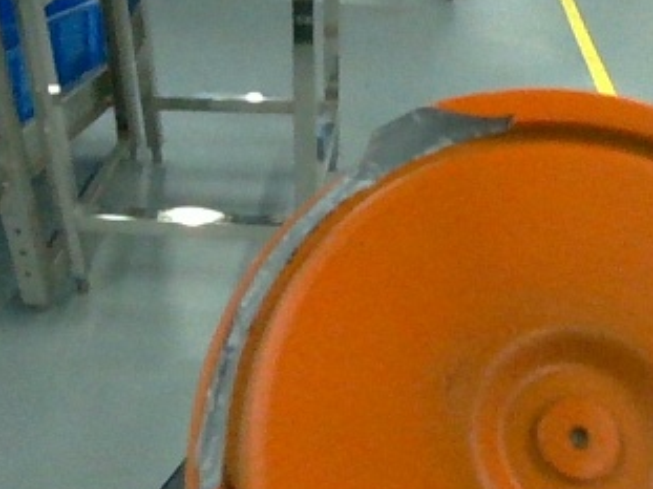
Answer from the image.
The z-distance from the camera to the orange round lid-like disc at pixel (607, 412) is 3.1 in.
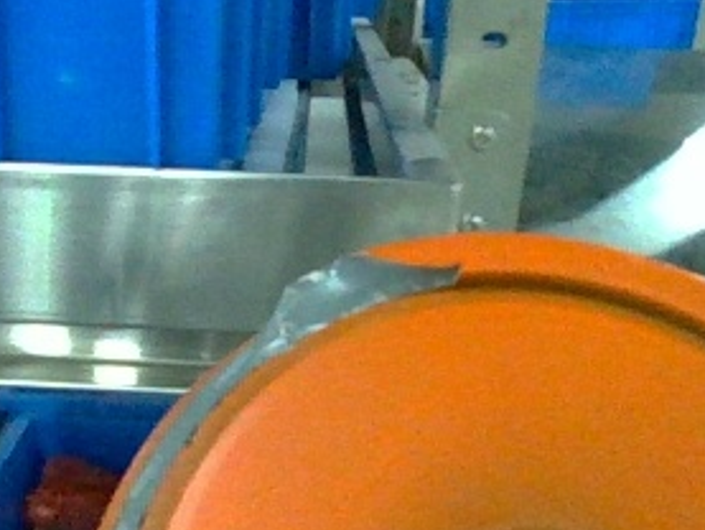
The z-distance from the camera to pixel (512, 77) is 21.1 in.
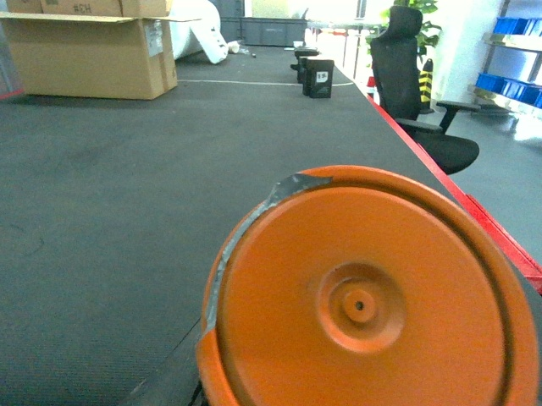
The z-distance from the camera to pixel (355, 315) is 2.7 in.
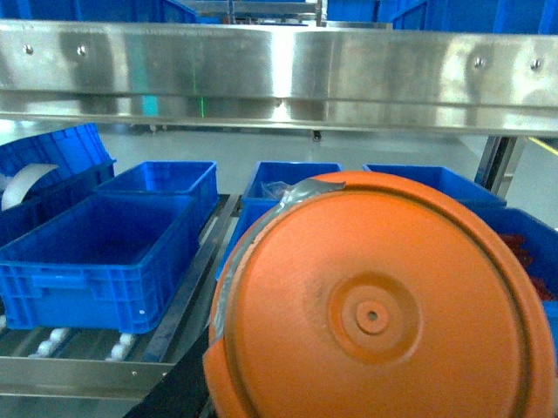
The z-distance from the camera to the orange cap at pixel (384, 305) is 3.3 in.
